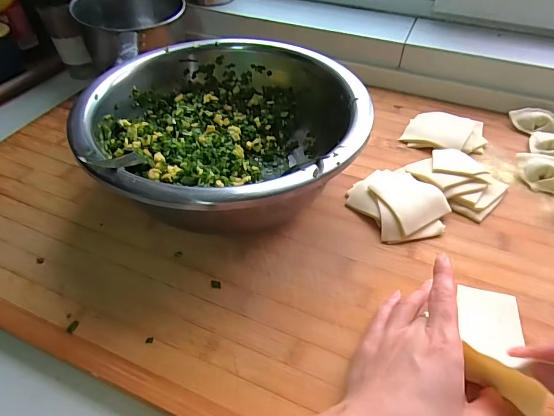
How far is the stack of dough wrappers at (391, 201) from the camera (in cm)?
37.7
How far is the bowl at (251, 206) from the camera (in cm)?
39.1
